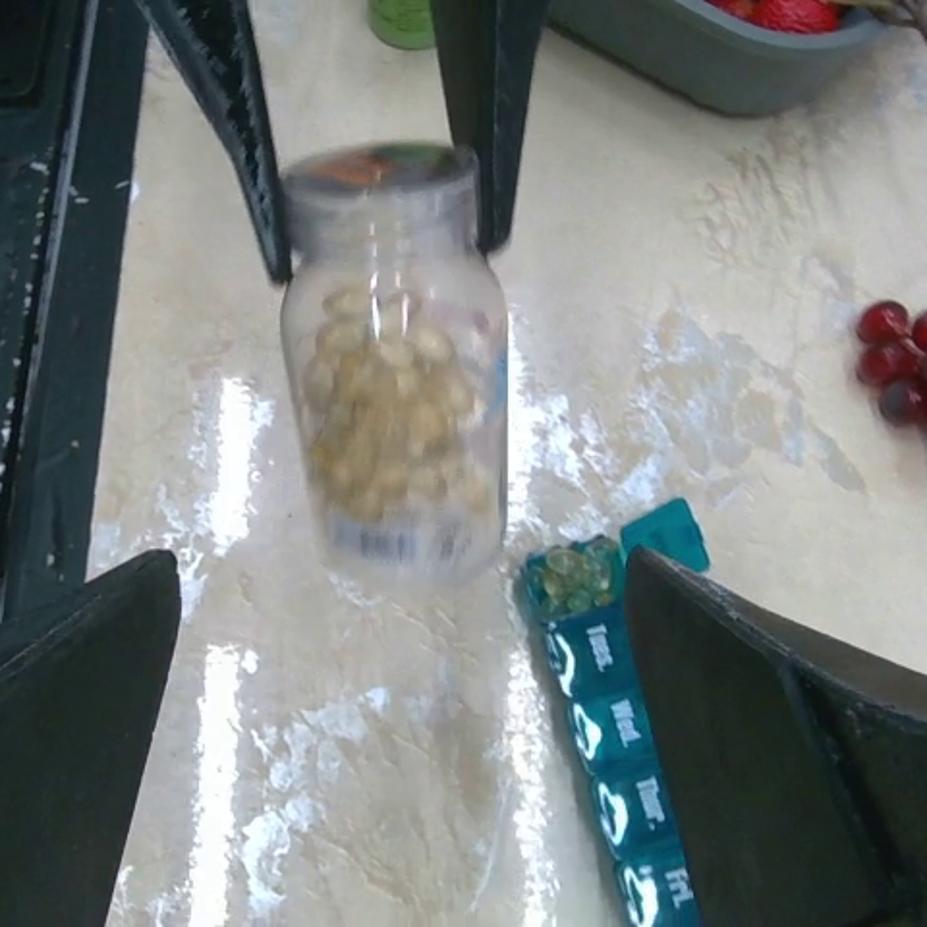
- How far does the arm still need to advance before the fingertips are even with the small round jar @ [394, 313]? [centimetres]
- 3.5 cm
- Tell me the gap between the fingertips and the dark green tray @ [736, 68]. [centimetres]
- 33.3 cm
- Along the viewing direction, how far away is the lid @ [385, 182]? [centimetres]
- 13.9 cm
